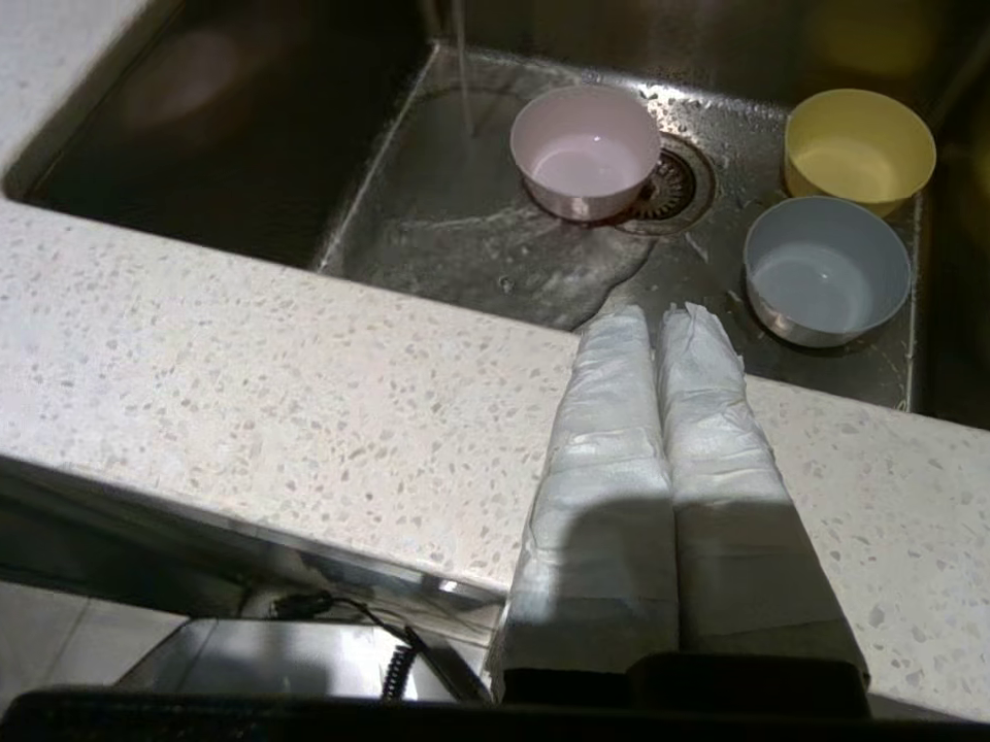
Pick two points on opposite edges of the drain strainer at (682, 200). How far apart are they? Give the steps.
Actual size ≈ 5.5 cm
Opposite edges: (648, 183), (704, 211)
Size in the image = √((704 − 648)² + (211 − 183)²) = 63 px
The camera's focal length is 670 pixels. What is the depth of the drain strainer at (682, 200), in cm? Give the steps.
Depth = focal length × actual size / size in the image = 670 × 5.5 / 63 = 58.5 cm
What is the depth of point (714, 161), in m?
0.592
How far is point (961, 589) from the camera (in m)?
0.215
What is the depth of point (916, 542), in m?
0.222
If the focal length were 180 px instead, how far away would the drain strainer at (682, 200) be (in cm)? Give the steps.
Depth = focal length × actual size / size in the image = 180 × 5.5 / 63 = 15.7 cm
